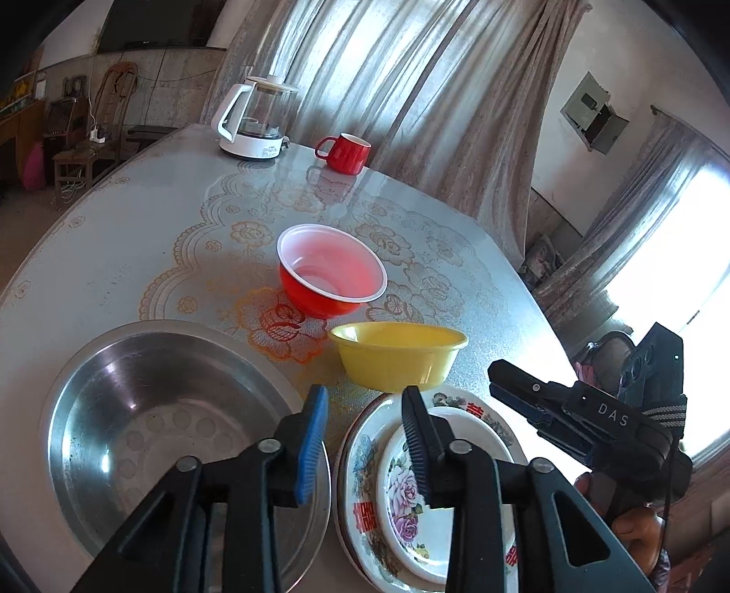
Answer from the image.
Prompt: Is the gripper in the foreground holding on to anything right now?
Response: No, its fingers are apart and nothing is held between them.

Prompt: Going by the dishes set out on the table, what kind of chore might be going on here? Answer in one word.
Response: Tidying

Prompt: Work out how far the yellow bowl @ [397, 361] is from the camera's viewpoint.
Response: The range from the camera to the yellow bowl @ [397, 361] is 0.188 m.

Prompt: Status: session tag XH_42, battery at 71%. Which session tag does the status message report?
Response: XH_42

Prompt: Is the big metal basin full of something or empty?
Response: The metal basin is empty.

